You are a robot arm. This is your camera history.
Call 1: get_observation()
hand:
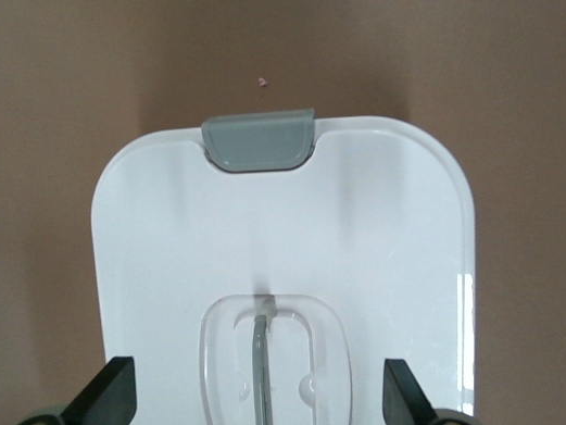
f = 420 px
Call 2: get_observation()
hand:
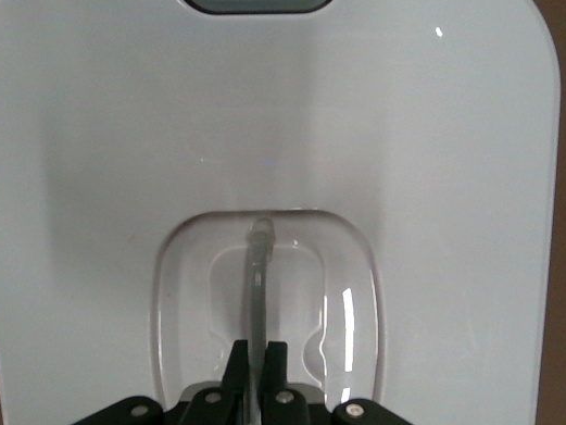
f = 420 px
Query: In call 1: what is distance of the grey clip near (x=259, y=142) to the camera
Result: It's about 23.8 cm away.
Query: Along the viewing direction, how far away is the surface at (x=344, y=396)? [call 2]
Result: It's 17.8 cm away.
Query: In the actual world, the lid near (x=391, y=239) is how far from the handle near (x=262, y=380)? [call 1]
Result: 11.7 cm or so.
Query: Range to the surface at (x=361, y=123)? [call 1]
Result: Roughly 23.4 cm.
